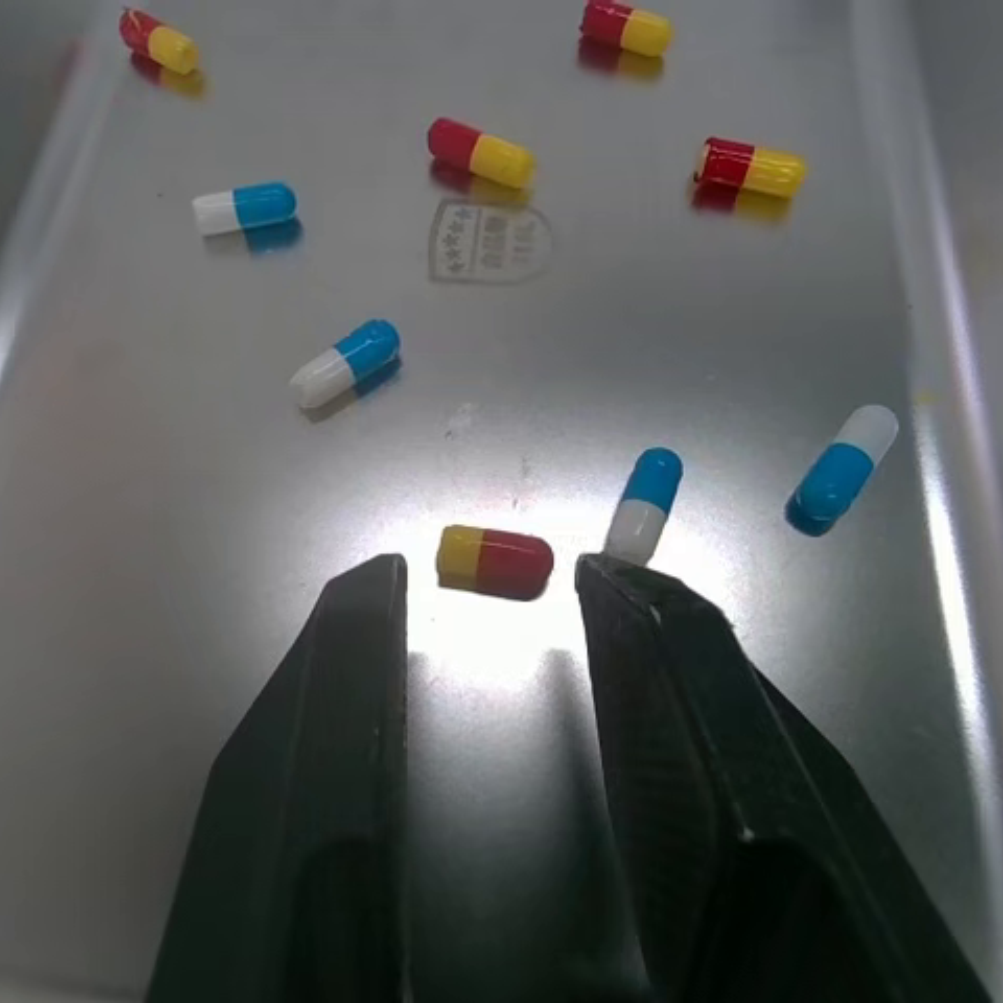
I'd like the distance from the camera to the red-yellow capsule near (494, 561). Give it in cm. No need to be exact.
around 12 centimeters

